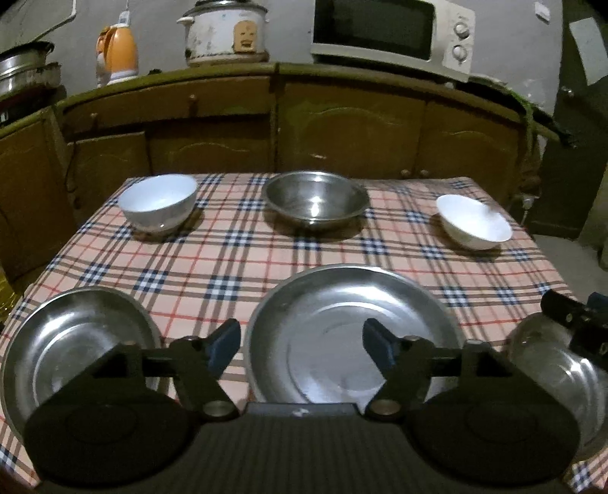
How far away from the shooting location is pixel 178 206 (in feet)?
1.178

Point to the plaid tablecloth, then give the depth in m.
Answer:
(236, 262), 0.367 m

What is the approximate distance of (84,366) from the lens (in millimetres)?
215

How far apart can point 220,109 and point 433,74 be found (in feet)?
1.953

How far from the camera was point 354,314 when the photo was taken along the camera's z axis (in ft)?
1.004

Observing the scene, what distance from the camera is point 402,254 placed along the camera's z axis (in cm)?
40.4

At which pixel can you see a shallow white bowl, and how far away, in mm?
(473, 222), 461 mm

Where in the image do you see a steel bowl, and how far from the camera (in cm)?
[315,198], 48.4 cm

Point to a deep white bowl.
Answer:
[157,207]

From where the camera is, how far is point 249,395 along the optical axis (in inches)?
9.05

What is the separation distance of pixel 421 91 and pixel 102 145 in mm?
939

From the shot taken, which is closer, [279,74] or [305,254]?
[305,254]

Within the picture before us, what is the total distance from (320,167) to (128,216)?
517 millimetres

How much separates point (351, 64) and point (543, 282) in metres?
0.706

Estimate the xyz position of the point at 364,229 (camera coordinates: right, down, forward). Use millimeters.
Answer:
(100, -48, 448)

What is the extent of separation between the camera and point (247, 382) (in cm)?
23.9

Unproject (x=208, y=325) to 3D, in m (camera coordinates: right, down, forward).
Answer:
(-0.101, 0.071, 0.286)

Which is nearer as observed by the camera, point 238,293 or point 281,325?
point 281,325

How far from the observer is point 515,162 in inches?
25.64

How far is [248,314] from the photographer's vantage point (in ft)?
0.992

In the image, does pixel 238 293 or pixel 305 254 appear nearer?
pixel 238 293
